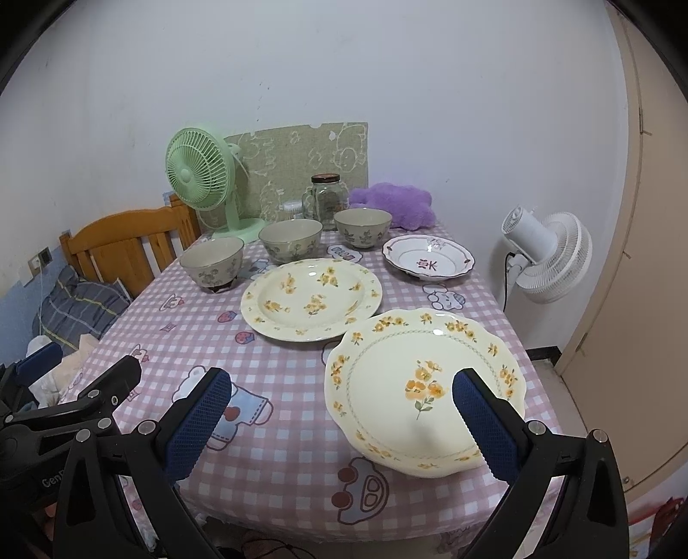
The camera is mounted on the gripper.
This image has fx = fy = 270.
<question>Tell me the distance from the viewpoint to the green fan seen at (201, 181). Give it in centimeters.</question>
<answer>Depth: 49.0 cm.</answer>
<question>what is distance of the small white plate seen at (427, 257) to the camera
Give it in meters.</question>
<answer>Depth: 0.517 m.</answer>
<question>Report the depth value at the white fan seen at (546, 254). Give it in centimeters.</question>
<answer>The depth is 55.7 cm.</answer>
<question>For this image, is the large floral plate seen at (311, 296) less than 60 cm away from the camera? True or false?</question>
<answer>True.</answer>
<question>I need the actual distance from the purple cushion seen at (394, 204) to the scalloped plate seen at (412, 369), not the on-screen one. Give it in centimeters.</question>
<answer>Approximately 46.7 cm.</answer>
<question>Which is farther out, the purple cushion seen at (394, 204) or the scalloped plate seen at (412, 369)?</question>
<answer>The more distant is the purple cushion.</answer>
